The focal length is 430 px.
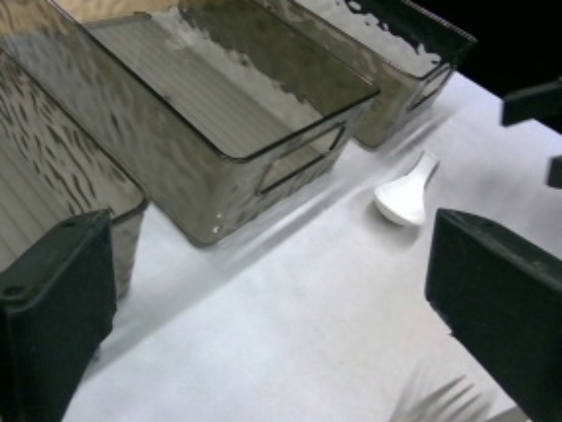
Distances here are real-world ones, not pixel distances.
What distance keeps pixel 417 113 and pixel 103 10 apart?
1.040 feet

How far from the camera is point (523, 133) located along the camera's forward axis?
0.52m

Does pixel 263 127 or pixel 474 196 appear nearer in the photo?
pixel 263 127

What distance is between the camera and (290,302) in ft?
0.84

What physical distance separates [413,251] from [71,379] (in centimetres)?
28.2

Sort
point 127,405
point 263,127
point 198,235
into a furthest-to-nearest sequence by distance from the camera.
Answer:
1. point 263,127
2. point 198,235
3. point 127,405

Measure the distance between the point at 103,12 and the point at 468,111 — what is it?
406 millimetres

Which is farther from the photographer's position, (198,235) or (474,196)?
(474,196)

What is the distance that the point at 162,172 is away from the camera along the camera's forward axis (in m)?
0.24

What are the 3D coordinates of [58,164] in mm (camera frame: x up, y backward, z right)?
(25, -221, -121)

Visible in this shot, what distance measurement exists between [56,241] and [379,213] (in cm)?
28.6

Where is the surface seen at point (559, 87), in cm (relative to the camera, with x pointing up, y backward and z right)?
(8.8, -32.2, 19.6)

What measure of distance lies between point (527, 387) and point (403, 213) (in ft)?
0.84

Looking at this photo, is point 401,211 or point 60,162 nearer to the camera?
point 60,162

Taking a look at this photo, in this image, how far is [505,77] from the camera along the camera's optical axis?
2.169 ft

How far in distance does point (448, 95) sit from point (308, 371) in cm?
40.8

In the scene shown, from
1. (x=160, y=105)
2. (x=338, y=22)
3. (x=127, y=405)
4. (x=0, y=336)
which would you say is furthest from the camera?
(x=338, y=22)

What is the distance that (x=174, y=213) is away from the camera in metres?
0.26

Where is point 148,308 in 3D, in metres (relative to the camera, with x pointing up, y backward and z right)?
(-0.052, -0.223, -0.071)

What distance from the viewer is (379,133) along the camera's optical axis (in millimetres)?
376

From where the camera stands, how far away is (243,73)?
0.37 m

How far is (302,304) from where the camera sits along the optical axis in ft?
0.85

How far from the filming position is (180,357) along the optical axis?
0.21m
